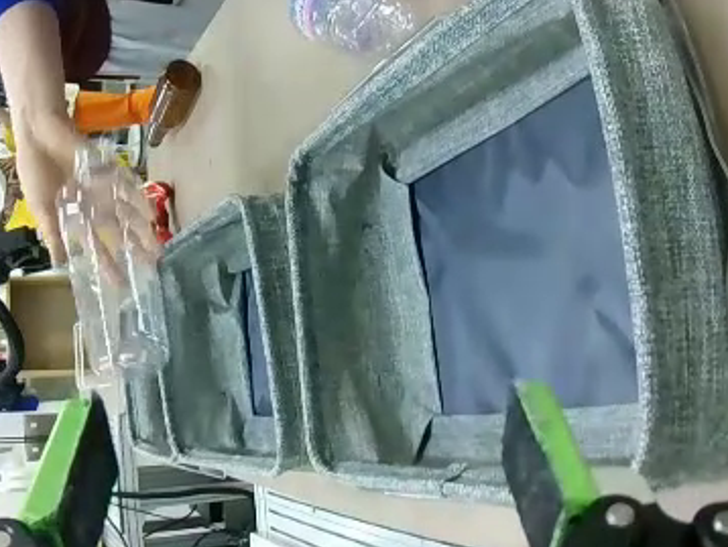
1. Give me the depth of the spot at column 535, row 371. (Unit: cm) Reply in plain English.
39.6cm.
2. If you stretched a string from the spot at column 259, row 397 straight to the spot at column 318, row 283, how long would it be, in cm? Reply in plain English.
Roughly 28.7cm.
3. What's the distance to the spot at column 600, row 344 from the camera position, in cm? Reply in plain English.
Its depth is about 35.5cm.
